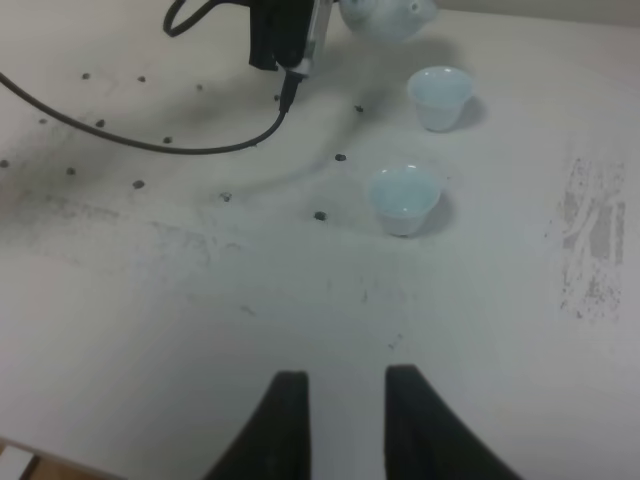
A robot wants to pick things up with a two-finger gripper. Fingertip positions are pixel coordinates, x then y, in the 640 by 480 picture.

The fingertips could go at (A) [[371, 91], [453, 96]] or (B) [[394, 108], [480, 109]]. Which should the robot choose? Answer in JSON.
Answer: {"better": "B", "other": "finger_hits_object"}

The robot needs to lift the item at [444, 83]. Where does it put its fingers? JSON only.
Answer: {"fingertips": [[393, 106], [481, 113]]}

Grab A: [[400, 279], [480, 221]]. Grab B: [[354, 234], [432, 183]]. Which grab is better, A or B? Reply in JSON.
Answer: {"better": "B", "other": "slips"}

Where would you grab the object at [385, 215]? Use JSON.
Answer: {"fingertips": [[352, 208], [450, 216]]}

